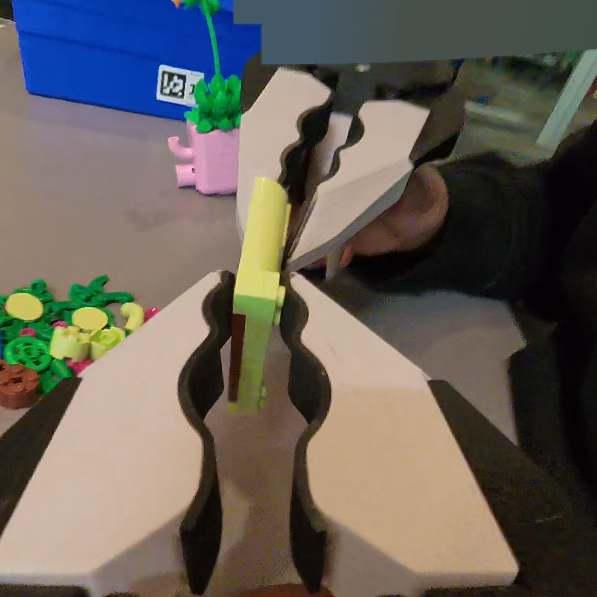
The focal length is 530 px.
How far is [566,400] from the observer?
0.269 metres

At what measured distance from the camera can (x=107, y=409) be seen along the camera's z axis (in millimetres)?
85

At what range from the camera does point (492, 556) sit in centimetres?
6.6

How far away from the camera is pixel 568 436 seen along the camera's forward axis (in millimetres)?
254

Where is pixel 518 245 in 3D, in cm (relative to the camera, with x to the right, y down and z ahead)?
(14.0, -3.3, 35.5)

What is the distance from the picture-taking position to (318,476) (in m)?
0.075

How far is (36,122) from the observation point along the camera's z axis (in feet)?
1.396

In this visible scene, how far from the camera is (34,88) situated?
46.5 cm

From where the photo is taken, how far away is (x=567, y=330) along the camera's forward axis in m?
0.294

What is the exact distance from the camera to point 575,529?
7.1 cm
